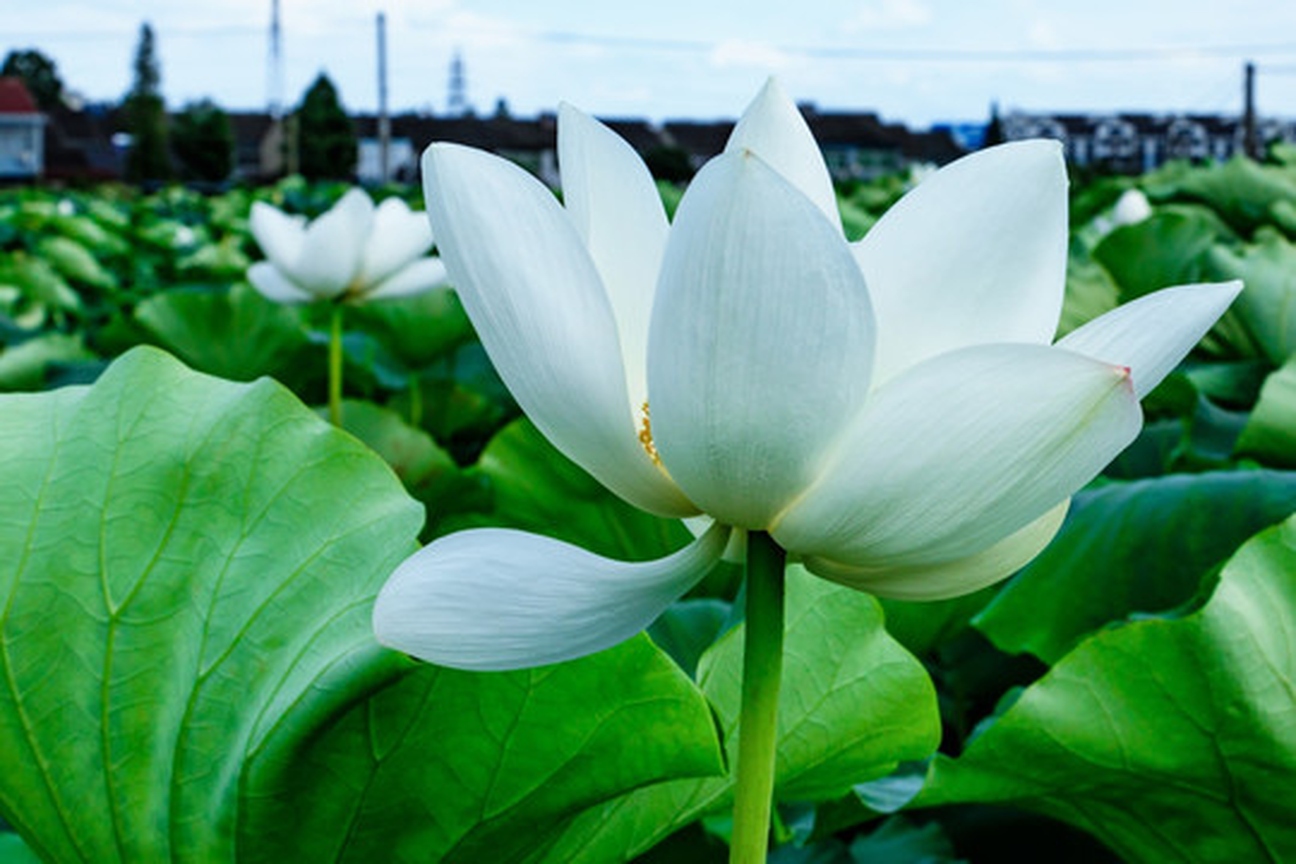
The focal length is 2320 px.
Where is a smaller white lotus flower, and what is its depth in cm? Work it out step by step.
Position in the image: (344, 253)
Edge pixels: (253, 265), (440, 260)
Span in the image = sqrt((440 - 253)^2 + (265 - 260)^2) = 187 px
Physical span ≈ 20.0 cm
Depth = focal length * physical span / span in the image = 2320 * 20.0 / 187 = 248.1 cm
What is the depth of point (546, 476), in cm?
198.9
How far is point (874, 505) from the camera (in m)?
1.257
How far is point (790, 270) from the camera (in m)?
1.246
